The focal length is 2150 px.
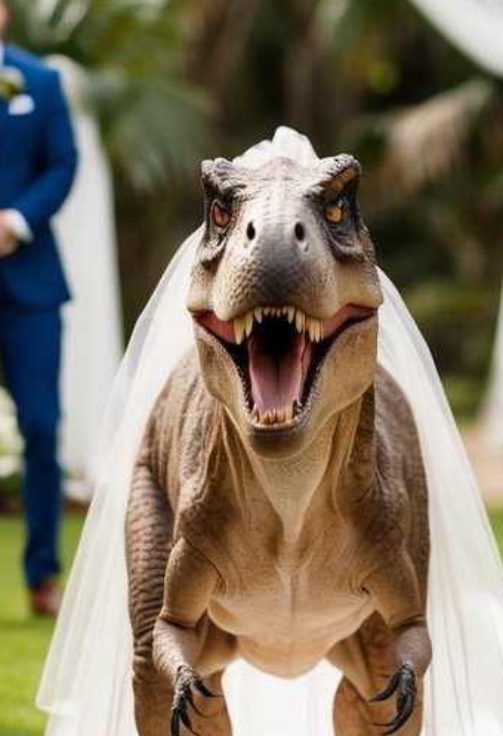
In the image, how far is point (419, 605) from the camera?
14.9ft

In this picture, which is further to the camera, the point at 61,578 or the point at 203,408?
the point at 61,578

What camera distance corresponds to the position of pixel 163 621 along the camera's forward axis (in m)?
4.48

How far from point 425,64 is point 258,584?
68.9 feet

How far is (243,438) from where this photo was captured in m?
3.96

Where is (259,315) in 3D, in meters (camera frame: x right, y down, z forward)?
(0.01, -0.09, 3.75)

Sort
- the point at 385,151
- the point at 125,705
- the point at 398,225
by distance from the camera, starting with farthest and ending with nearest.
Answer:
the point at 398,225 > the point at 385,151 > the point at 125,705

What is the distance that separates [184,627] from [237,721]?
1039mm

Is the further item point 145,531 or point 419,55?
point 419,55

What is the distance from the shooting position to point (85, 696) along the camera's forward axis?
5.12 m

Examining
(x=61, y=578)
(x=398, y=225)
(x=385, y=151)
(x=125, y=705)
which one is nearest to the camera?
(x=125, y=705)

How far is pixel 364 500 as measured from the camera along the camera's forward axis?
14.4 feet

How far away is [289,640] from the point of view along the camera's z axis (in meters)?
4.49

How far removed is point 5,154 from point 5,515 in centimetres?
452

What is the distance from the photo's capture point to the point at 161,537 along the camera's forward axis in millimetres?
4691

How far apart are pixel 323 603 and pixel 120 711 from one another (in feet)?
2.85

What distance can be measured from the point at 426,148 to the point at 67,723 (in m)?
15.6

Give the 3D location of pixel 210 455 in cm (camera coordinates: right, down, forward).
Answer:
(-8, 18, 433)

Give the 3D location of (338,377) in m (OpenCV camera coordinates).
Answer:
(0.16, 0.02, 3.91)

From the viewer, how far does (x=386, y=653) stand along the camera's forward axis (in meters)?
4.63

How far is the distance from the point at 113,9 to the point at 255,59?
12378 mm

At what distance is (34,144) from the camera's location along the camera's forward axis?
9.17m
